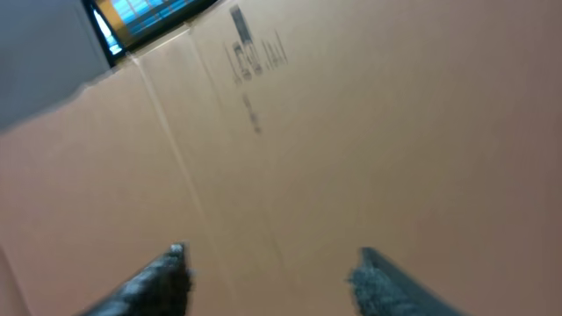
The spot at pixel (419,152) or the spot at pixel (81,33), which one's closer?
A: the spot at pixel (81,33)
B: the spot at pixel (419,152)
B
depth from camera for the spot at pixel (29,66)
A: 3129 millimeters
B: 815 millimeters
C: 6132 millimeters
D: 1597 millimeters
A
Guess how far the spot at pixel (61,200) is from the lens.
A: 356 millimeters
B: 1525 millimeters
C: 737 millimeters
D: 172 millimeters
C
